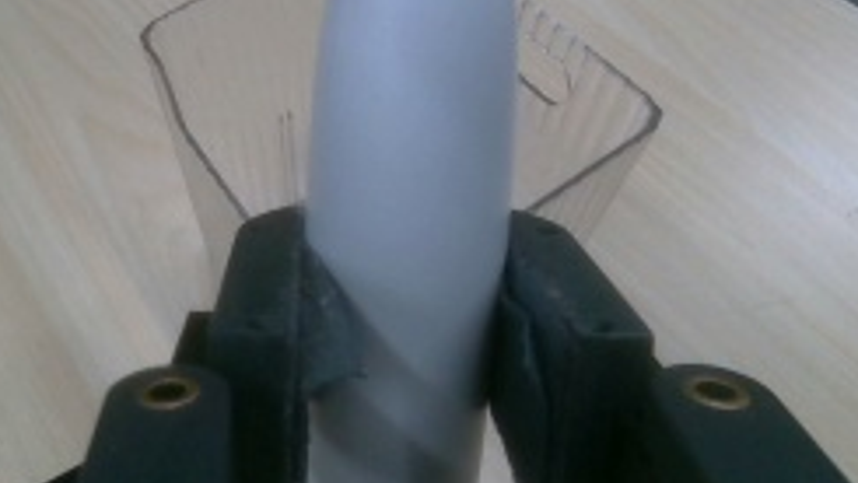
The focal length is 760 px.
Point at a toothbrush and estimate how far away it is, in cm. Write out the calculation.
Location: (414, 68)
Edges: (305, 213), (505, 221)
Apparent size = √((505 - 305)² + (221 - 213)²) = 200 px
Real size ≈ 2.3 cm
Distance from the camera = focal length × real size / apparent size = 760 × 2.3 / 200 = 8.7 cm
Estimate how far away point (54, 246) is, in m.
0.29
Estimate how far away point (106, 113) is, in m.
0.33
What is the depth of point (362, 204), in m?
0.09
